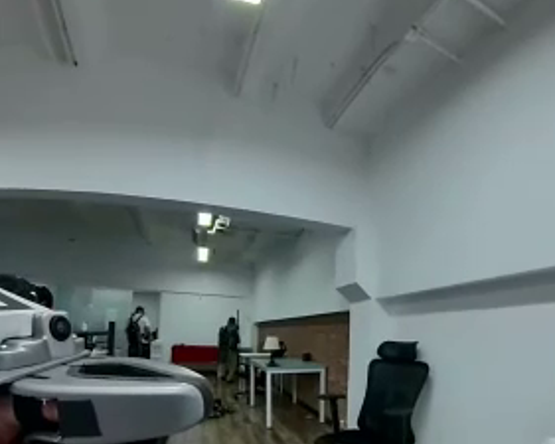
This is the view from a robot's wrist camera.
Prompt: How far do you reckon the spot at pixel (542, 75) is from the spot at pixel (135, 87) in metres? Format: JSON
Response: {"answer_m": 2.93}

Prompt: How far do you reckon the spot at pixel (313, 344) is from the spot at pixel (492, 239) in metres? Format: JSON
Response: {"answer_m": 3.13}

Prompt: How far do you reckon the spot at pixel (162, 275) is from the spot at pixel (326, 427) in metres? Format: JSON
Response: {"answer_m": 3.57}

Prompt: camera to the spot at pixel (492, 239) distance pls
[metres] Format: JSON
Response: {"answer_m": 1.47}

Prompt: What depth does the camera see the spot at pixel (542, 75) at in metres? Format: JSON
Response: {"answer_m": 1.29}

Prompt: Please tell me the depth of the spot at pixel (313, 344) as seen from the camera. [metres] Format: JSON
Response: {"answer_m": 4.00}

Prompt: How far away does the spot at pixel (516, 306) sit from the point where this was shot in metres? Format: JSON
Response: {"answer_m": 1.33}

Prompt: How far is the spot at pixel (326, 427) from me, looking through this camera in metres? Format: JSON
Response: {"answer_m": 2.97}

